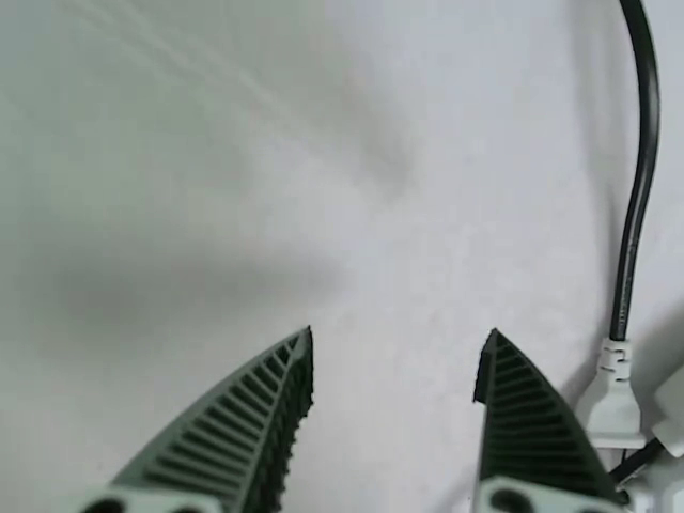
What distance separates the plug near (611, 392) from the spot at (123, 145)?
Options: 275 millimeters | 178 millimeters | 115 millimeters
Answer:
178 millimeters
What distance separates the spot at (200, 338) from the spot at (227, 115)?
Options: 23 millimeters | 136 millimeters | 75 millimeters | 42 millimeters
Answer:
75 millimeters
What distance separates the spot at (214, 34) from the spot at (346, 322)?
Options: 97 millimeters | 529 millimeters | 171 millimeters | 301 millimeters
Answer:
97 millimeters
